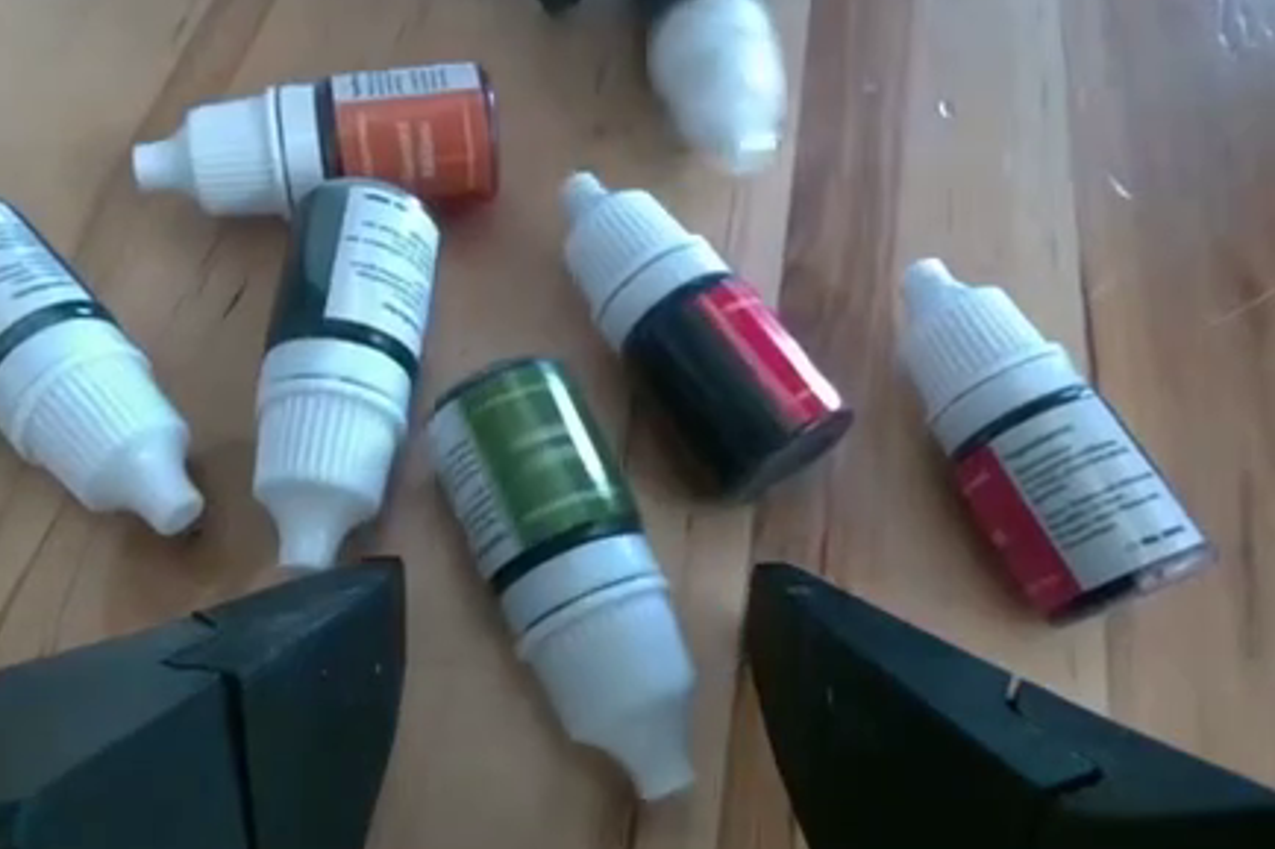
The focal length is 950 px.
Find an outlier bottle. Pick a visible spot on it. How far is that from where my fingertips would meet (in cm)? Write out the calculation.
Where the fingertips would meet: pixel (591, 599), depth ≈ 10.9 cm
Outlier bottle: pixel (1079, 512), depth ≈ 10.5 cm
Forward = object depth - fingertip depth = 10.5 - 10.9 = -0.4 cm
Right of the fingertips ≈ 5.4 cm
Down from the fingertips ≈ -1.0 cm
Straight-line distance = √(forward² + right² + down²) = √((-0.4)² + 5.4² + (-1.0)²) = 5.5 cm
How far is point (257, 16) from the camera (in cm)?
15.3
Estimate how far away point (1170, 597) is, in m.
0.118
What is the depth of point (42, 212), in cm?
13.3
